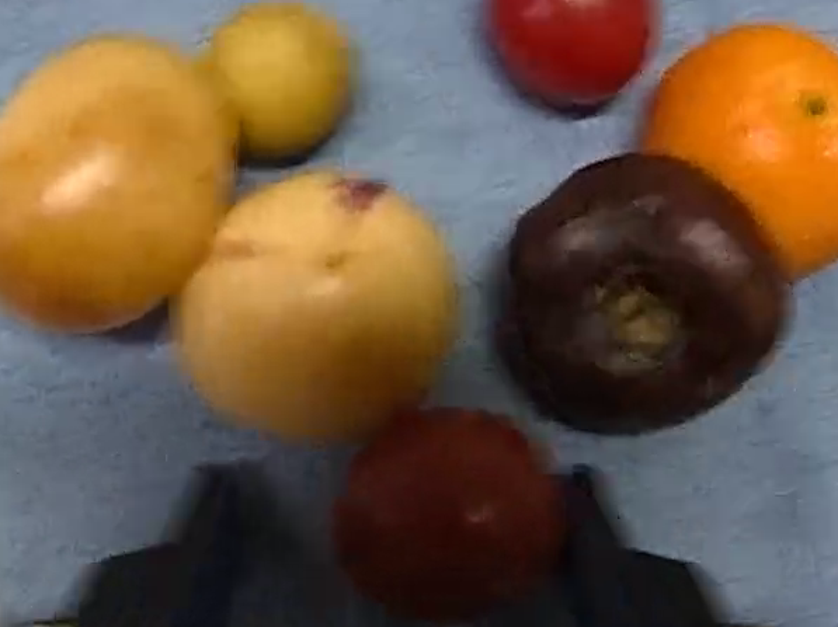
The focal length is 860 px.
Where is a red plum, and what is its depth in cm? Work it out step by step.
Pixel: (447, 515)
Edges: (331, 515), (563, 515)
Apparent span = 563 - 331 = 232 px
Physical span ≈ 3.1 cm
Depth = focal length · physical span / apparent span = 860 · 3.1 / 232 = 11.5 cm
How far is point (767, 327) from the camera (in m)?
0.116
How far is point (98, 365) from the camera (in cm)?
13.1
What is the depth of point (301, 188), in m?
0.119
